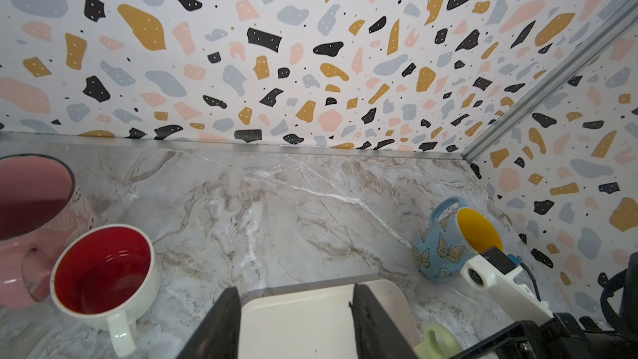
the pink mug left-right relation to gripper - Left.
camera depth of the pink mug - 0.27 meters.
